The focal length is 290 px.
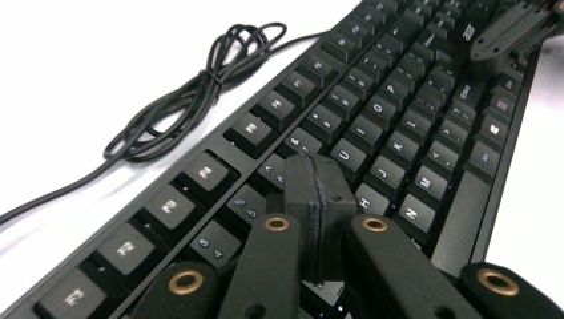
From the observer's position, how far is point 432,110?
158 mm

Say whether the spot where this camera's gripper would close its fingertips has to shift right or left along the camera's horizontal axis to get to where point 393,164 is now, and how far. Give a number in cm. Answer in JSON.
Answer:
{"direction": "right", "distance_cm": 4.2}

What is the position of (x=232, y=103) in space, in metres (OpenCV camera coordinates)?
(-0.028, -0.032, 0.164)

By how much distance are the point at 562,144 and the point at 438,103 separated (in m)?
0.10

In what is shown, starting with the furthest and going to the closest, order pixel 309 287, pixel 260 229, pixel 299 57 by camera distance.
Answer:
1. pixel 299 57
2. pixel 309 287
3. pixel 260 229

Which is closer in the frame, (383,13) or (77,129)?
(77,129)

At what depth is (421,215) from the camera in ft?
0.41

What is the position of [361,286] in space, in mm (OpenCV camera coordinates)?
(17, 28, 63)

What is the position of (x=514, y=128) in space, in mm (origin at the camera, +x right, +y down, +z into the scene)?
(137, -19, 169)

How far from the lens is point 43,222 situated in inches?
4.58

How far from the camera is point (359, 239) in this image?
64mm

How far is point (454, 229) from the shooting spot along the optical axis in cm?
12.4

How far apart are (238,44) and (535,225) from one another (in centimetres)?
19.8

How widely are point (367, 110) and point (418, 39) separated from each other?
0.08 meters

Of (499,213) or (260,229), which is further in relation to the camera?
(499,213)

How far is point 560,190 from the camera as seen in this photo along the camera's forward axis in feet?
0.54

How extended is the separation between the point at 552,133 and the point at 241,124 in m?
0.20

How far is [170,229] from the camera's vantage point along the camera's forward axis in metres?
0.10

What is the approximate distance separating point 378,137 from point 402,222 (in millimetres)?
43

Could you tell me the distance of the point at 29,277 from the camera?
10.6cm

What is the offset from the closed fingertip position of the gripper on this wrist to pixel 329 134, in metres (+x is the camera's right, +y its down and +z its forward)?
(0.013, -0.019, 0.023)

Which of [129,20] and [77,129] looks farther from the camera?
[129,20]

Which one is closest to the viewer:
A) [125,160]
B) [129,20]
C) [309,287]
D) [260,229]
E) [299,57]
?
[260,229]

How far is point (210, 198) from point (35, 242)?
71mm

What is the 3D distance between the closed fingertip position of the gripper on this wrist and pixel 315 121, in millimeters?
36

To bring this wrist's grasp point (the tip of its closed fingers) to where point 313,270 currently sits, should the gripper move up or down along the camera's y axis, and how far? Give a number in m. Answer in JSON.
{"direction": "down", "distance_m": 0.023}

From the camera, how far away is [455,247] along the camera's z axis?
0.12 metres
